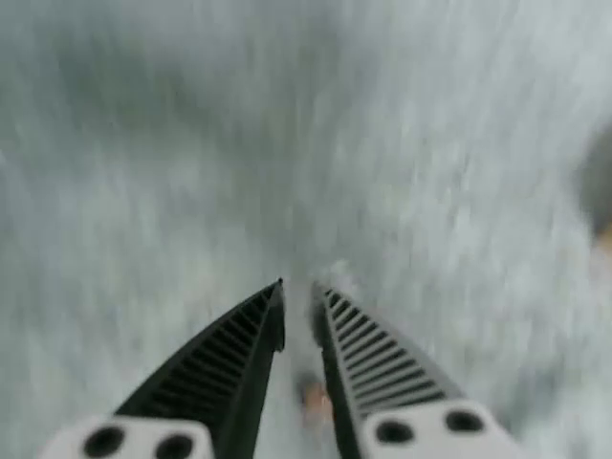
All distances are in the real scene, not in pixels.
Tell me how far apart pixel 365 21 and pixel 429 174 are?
0.285 feet

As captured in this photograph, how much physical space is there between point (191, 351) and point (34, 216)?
14.1 centimetres

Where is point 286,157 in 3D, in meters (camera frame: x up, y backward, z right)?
(0.036, -0.216, -0.009)

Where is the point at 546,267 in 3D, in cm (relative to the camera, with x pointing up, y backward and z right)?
(-2.1, -23.5, 13.1)

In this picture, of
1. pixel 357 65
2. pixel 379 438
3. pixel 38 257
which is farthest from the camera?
pixel 357 65

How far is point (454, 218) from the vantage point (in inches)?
8.98

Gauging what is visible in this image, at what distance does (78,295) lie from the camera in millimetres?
197

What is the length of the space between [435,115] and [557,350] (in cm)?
14.3

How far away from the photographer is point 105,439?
0.071 meters

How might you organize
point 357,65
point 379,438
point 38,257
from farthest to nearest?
1. point 357,65
2. point 38,257
3. point 379,438

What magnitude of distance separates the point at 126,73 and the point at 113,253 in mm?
86

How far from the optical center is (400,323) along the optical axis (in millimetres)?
221

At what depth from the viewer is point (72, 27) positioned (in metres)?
0.204

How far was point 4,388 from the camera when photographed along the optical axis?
19.0 cm

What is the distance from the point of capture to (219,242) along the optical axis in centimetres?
20.8

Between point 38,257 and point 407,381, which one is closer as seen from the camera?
point 407,381

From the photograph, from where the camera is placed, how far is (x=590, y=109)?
24.6 centimetres

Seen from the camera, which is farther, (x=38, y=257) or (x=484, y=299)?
(x=484, y=299)

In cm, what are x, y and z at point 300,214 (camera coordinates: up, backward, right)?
(0.7, -21.5, -0.2)

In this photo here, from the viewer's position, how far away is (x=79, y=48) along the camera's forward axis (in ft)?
0.669

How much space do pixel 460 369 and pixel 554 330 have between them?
5.8cm

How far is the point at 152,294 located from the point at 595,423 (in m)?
0.245
